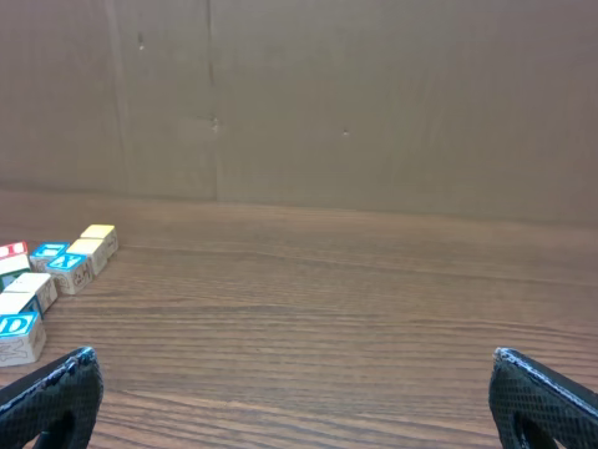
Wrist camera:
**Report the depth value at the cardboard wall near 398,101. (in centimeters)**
Roughly 56.0 centimeters.

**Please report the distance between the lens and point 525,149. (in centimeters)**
Roughly 57.2 centimeters.

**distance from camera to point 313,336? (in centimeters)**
Roughly 37.2 centimeters.

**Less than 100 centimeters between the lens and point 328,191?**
Yes.

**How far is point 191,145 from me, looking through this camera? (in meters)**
Roughly 0.612 meters.

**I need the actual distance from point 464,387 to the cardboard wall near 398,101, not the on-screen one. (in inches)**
Roughly 15.0 inches.

